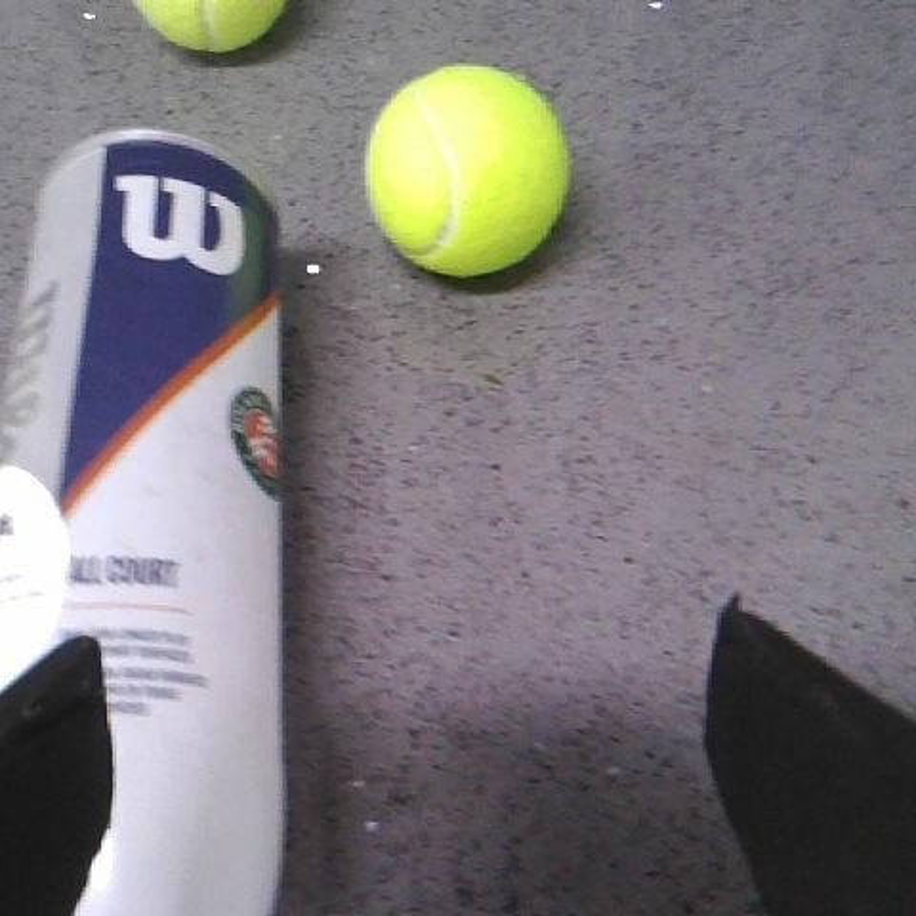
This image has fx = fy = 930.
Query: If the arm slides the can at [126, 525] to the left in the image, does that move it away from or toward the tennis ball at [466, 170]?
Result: Away from.
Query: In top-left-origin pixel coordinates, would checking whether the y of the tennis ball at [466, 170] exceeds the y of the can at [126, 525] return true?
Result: No.
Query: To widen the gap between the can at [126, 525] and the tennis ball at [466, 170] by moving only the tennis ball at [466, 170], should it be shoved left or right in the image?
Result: Right.
